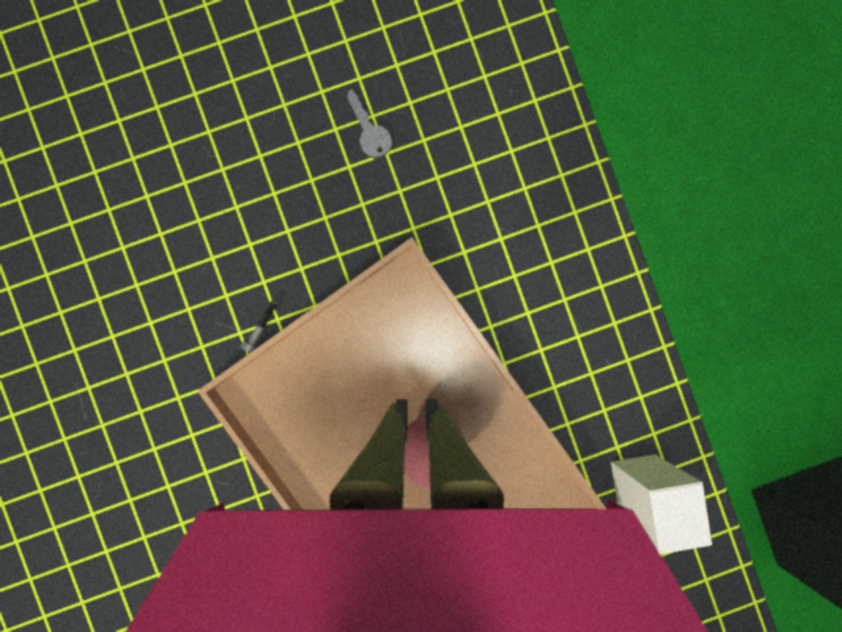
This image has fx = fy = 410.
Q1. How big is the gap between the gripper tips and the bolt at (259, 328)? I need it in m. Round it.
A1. roughly 0.12 metres

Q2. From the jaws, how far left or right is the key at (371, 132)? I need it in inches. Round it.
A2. Something like 1 inch to the left.

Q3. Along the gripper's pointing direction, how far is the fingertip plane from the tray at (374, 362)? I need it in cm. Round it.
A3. Around 8 centimetres to go.

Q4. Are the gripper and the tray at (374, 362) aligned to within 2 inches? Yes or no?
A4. yes

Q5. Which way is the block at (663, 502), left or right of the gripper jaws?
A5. Right.

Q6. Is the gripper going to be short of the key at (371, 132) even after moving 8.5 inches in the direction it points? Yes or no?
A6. no

